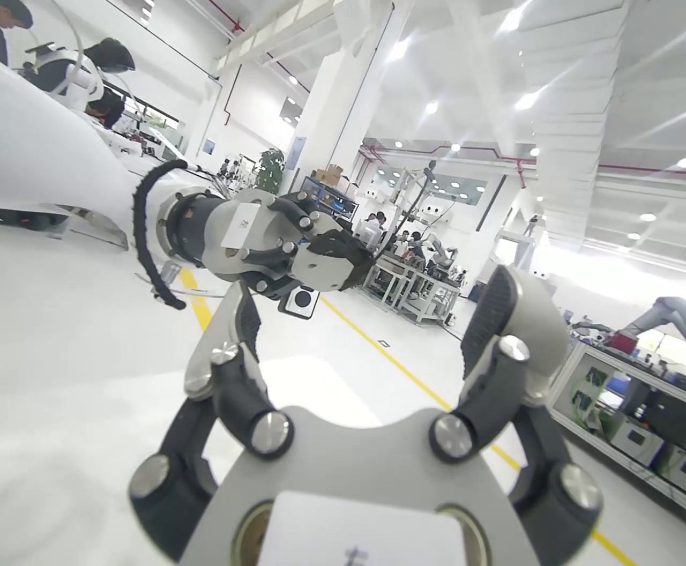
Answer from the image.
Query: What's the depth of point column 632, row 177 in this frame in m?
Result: around 4.61 metres
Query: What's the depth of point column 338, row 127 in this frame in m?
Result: around 4.65 metres
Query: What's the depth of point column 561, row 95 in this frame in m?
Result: around 4.00 metres
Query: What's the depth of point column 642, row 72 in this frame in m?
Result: around 3.47 metres
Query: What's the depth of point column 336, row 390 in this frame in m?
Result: around 0.50 metres
